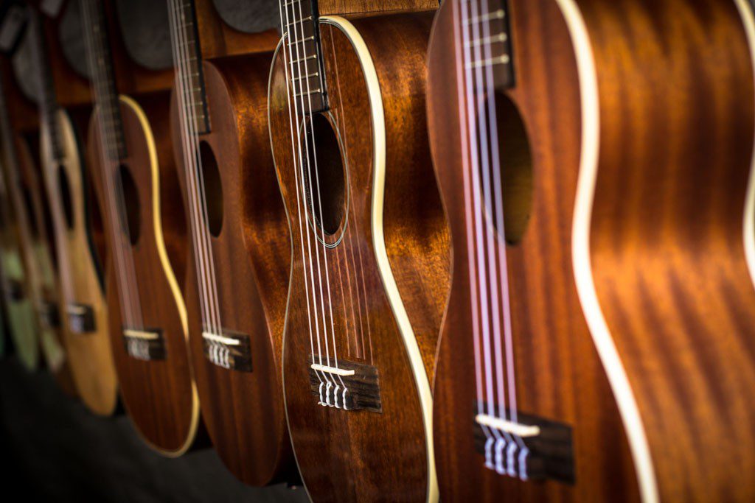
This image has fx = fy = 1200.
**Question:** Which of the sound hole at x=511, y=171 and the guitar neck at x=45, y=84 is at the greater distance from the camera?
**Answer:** The guitar neck is the farther one.

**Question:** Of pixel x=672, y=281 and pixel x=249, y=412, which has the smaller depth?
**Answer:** Pixel x=672, y=281 is closer to the camera.

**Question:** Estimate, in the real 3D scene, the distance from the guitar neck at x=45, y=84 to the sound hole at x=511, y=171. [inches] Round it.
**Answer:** 20 inches or so.

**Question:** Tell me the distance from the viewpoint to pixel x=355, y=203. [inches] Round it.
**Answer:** I'd say 23 inches.

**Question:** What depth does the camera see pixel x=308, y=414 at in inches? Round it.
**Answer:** Depth: 25 inches.

